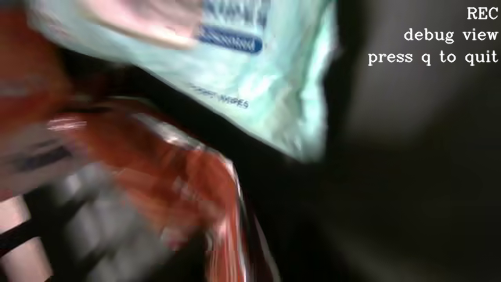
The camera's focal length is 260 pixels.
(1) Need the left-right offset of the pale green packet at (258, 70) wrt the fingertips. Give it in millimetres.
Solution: 3 millimetres to the right
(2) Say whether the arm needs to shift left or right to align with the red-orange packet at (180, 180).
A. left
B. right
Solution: A
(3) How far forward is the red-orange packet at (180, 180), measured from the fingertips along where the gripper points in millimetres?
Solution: 15 millimetres
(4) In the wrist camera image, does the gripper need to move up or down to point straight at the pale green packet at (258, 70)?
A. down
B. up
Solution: B
